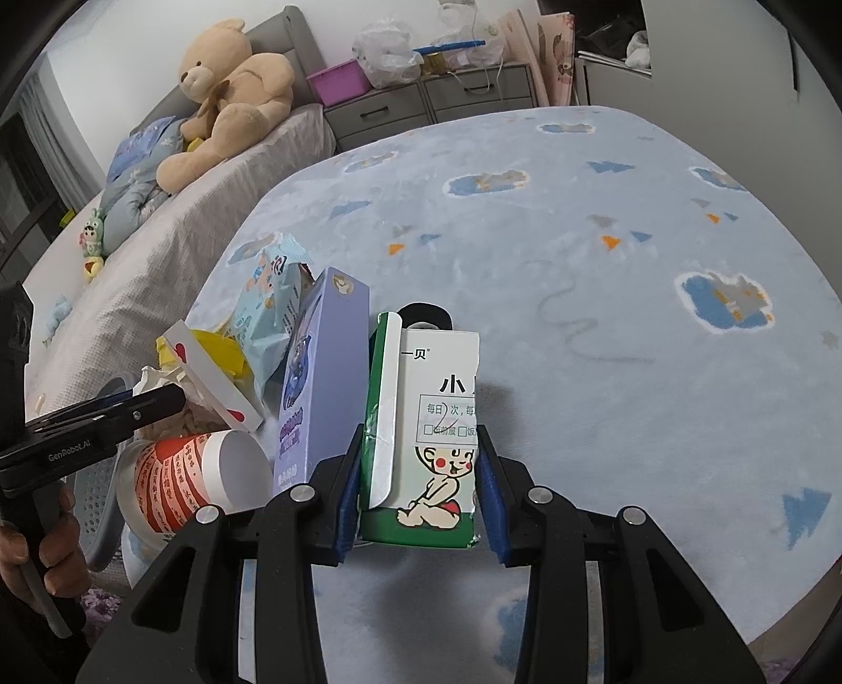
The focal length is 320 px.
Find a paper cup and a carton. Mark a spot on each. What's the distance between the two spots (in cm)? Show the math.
Paper cup: pixel (168, 478), depth ~ 11.2 cm
Carton: pixel (419, 447), depth ~ 10.0 cm
Gap across the image ~ 12.6 cm
Depth gap = 11.2 - 10.0 = 1.2 cm
Total distance = sqrt(gap across the image**2 + depth gap**2) = sqrt(12.6**2 + 1.2**2) = 12.7 cm
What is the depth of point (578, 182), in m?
0.250
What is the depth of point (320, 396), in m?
0.131
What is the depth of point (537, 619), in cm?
4.0
